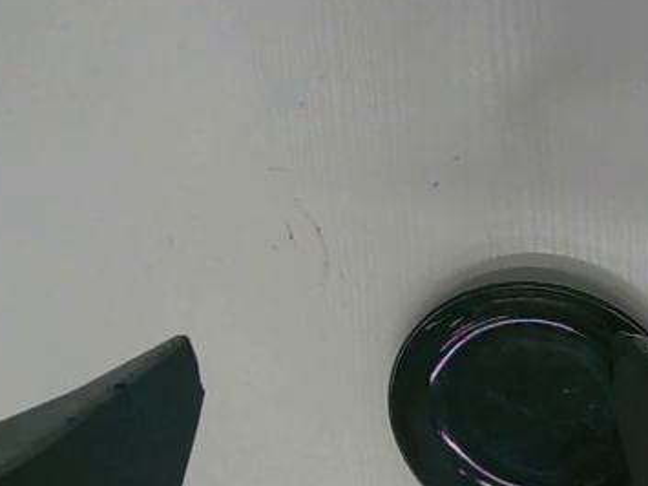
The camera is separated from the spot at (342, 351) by 15.4 inches.
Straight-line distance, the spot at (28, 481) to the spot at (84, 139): 13.9 inches.
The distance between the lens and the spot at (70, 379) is 19.1 inches.
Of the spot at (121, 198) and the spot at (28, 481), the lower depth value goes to the spot at (28, 481).
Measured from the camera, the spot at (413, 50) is 12.7 inches away.
